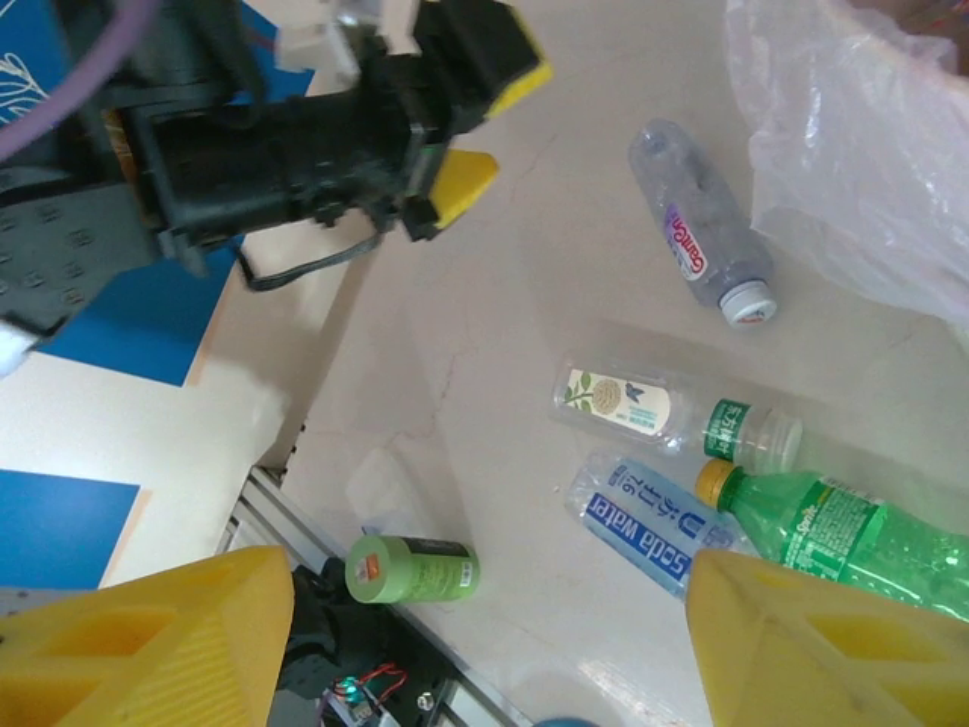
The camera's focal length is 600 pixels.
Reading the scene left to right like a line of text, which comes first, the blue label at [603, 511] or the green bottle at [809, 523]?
the blue label
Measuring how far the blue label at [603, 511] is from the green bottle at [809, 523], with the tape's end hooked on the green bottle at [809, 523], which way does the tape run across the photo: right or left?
left
